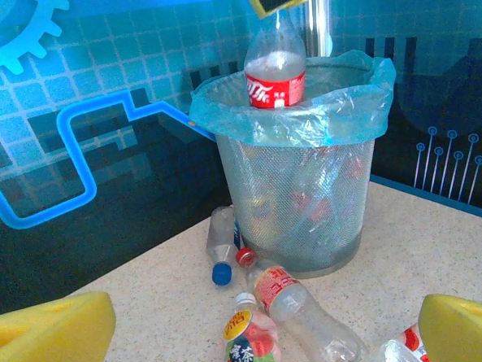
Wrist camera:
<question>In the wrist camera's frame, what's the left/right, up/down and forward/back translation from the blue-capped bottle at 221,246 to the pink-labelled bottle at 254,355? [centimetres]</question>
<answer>right 5.7cm, then down 8.8cm, then back 18.5cm</answer>
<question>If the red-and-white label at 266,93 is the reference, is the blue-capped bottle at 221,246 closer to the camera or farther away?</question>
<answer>farther</answer>
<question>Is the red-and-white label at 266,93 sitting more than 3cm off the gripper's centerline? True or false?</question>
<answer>false</answer>
